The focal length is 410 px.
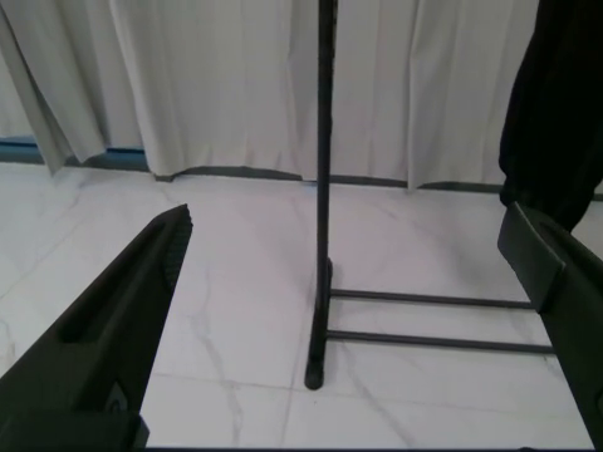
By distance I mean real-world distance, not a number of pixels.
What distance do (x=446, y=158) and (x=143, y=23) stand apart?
1156mm

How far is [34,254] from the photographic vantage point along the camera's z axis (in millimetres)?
1268

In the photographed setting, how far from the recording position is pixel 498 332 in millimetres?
1000

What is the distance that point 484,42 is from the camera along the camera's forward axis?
1330 mm

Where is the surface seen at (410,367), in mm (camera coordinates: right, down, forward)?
(249, 322, 920)

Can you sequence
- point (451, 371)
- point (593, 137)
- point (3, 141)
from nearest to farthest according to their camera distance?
1. point (593, 137)
2. point (451, 371)
3. point (3, 141)

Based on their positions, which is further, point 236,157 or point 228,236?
point 236,157

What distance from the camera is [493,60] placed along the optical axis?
4.449ft

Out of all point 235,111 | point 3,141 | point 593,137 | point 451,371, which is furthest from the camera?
point 3,141

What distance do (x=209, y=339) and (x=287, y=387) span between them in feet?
0.766

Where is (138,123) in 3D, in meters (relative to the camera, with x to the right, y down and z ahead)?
(-0.582, -0.368, 1.487)

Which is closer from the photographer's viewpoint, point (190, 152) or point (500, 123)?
point (500, 123)

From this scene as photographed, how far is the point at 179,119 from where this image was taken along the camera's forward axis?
158.1cm

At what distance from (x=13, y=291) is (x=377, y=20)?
136.4cm

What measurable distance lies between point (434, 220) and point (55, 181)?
1.453m

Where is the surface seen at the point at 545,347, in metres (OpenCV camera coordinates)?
(0.575, 0.285, 0.935)

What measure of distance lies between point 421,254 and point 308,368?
1.853 feet

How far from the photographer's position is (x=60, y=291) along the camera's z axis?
1.133m

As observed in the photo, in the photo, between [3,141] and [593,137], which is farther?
[3,141]

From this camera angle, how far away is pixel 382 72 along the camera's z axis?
1.427 meters

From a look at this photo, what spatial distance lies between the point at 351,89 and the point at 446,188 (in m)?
0.530

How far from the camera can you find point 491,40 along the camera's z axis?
1323 millimetres

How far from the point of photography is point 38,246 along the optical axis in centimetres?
129.7
